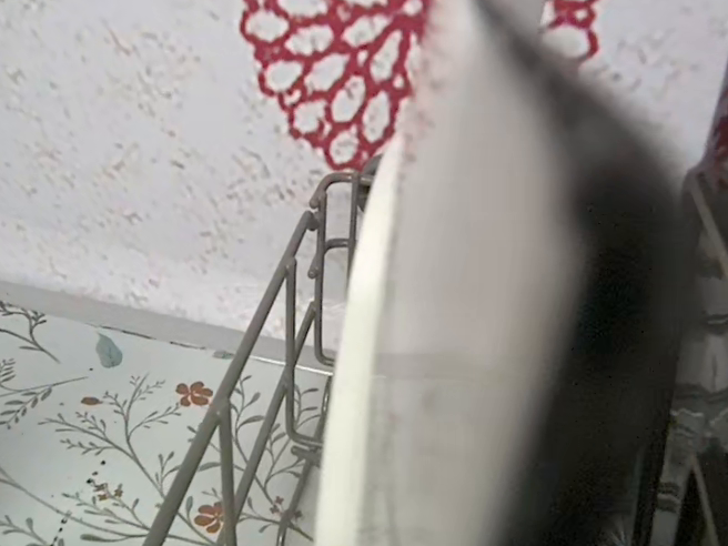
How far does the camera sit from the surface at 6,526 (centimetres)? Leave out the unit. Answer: 29.4
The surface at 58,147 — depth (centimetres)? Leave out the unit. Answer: 43.0
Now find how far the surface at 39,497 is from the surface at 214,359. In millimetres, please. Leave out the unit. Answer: 112
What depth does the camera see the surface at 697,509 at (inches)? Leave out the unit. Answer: 6.1
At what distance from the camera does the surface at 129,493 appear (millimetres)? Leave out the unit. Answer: 313
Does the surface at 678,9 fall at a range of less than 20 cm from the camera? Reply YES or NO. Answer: NO
